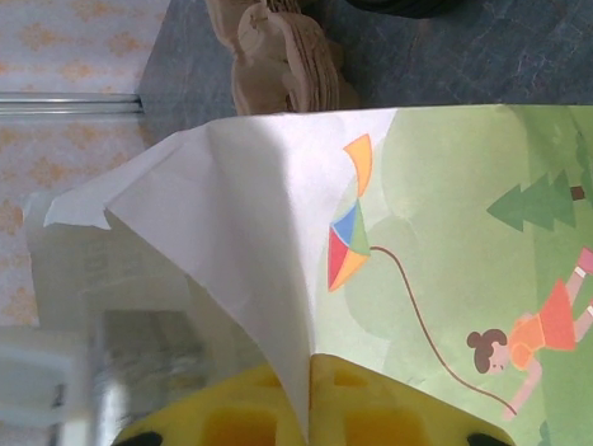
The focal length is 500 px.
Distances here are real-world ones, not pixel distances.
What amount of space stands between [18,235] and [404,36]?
657 mm

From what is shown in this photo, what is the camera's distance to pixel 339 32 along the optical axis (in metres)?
0.413

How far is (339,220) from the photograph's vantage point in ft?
0.368

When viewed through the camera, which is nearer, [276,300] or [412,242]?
[276,300]

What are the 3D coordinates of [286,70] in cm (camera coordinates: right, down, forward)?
(-0.9, -13.4, 42.8)

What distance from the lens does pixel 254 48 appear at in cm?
40.4

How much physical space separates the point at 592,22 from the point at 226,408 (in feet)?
0.910

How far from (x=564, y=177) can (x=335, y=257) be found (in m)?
0.095

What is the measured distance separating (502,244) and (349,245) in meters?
0.056

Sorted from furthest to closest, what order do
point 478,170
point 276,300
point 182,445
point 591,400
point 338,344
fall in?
point 591,400, point 478,170, point 338,344, point 276,300, point 182,445

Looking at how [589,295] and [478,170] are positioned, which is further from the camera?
[589,295]

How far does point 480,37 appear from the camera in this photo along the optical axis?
30.5cm

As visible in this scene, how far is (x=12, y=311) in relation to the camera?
28.04 inches

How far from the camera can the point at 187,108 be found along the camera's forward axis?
698 mm

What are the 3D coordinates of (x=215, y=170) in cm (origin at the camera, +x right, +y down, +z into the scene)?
(-1.4, -0.9, 8.5)

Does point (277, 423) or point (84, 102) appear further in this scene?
point (84, 102)

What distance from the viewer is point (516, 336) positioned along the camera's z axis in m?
0.148

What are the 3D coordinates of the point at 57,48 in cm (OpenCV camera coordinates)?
(-36.6, -26.7, 75.5)

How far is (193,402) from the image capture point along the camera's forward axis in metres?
0.074

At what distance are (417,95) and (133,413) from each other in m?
0.300

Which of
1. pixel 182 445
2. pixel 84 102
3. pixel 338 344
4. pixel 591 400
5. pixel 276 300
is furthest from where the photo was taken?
pixel 84 102

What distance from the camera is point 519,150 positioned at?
14.9 cm

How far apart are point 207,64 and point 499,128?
541 mm
